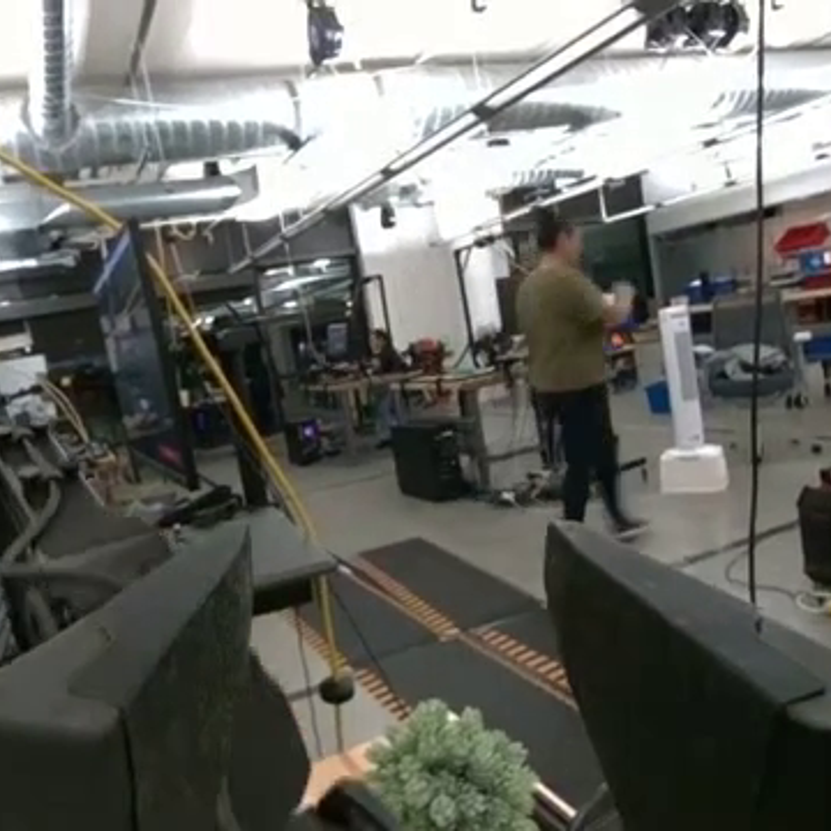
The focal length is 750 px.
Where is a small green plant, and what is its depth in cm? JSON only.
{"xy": [453, 781], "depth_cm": 56.3}
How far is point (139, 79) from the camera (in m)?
4.230
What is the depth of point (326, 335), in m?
5.842
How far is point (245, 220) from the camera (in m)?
5.630
